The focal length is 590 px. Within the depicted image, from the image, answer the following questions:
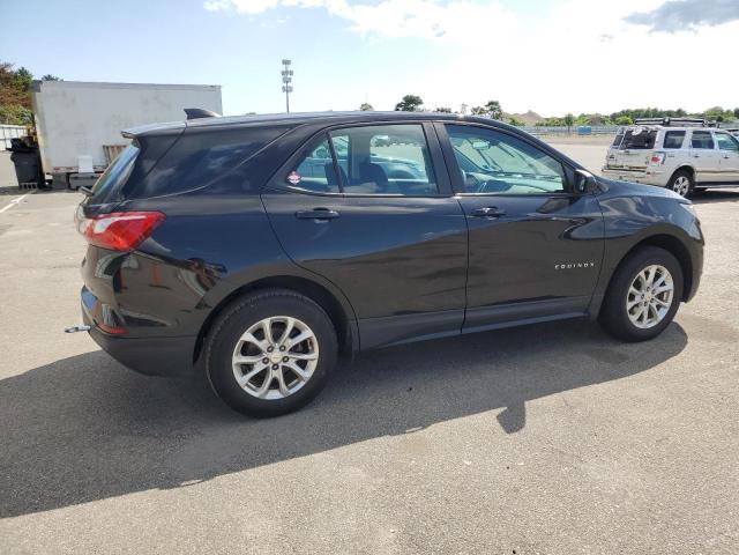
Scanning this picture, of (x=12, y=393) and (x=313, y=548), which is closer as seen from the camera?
(x=313, y=548)

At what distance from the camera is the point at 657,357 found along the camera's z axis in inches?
168

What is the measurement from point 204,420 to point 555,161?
2902 mm

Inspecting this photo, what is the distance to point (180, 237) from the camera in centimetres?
307

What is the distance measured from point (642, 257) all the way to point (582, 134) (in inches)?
2377

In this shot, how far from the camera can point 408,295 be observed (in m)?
3.64

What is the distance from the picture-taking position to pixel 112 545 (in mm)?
2410

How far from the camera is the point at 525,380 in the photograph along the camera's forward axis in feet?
12.8

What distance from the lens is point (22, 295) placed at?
6043 mm

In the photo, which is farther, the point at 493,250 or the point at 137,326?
the point at 493,250

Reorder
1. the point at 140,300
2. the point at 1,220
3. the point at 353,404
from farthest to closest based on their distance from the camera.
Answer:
the point at 1,220
the point at 353,404
the point at 140,300

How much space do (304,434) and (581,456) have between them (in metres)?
1.48

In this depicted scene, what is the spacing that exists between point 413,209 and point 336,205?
0.50 m

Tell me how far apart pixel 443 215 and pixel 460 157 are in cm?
48

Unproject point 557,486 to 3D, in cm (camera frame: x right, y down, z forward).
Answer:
(89, 99, 277)

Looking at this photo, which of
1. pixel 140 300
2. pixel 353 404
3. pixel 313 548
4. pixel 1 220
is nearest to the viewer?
pixel 313 548

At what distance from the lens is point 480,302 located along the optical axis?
3885 millimetres

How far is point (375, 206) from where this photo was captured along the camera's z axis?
3.52 meters

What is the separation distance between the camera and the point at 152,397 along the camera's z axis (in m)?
3.72

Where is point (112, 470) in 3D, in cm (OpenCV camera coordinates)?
(-129, 96, 293)

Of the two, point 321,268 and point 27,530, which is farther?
point 321,268

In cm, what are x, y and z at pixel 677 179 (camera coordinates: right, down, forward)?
(718, -228, 1366)

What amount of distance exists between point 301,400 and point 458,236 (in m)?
1.40
